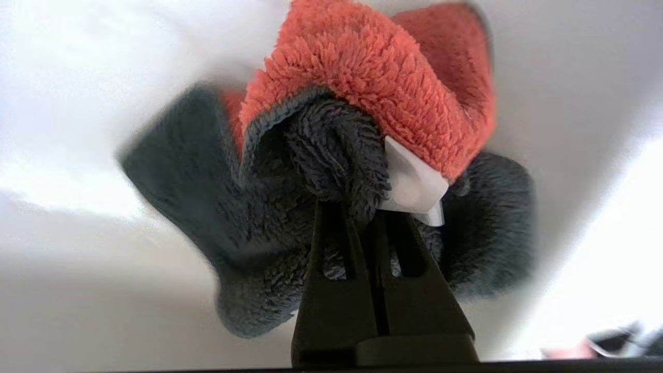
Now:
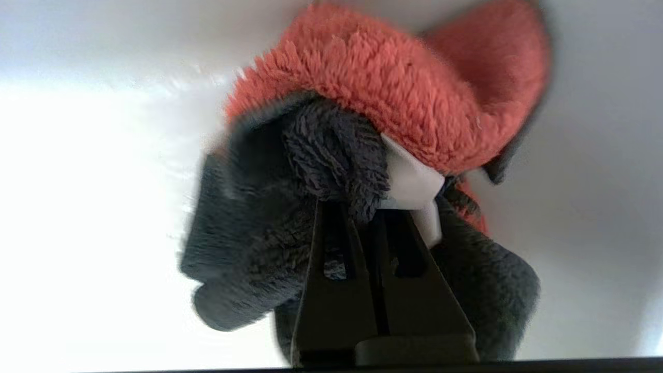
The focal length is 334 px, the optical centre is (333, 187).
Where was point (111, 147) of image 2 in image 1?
out of view
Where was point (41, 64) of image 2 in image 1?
out of view
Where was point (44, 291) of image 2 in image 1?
out of view
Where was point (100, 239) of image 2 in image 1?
out of view
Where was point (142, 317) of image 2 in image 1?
[65, 40]
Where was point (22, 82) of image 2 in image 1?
out of view
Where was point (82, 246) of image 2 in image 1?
out of view
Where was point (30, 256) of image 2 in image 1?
out of view
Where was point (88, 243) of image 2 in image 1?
out of view
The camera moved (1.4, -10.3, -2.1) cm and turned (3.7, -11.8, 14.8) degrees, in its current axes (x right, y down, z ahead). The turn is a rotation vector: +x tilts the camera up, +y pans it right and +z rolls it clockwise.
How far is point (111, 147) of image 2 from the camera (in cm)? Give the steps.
Same point in image 1: out of view, so can't triangulate
Estimated depth: about 16.4 cm
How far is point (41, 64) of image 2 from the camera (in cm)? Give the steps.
Same point in image 1: out of view, so can't triangulate
Estimated depth: about 14.1 cm
